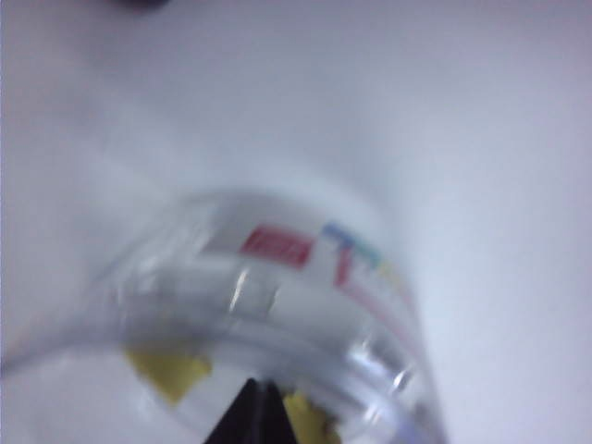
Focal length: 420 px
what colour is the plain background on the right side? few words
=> pale, greyish white
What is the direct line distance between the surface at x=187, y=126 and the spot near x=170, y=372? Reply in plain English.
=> Straight-line distance, the surface at x=187, y=126 to the spot near x=170, y=372: 7.6 cm.
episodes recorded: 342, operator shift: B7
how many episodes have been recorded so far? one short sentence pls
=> 342 episodes have been recorded so far.
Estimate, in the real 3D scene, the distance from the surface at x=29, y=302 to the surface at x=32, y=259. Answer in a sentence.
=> The segment joining the surface at x=29, y=302 and the surface at x=32, y=259 has a length of 1.7 cm.
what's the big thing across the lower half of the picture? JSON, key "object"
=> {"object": "clear container with a colourful label"}
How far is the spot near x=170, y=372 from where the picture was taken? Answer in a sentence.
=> The photo places the spot near x=170, y=372 at a depth of 13.2 cm.
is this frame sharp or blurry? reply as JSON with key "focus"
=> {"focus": "blurry"}
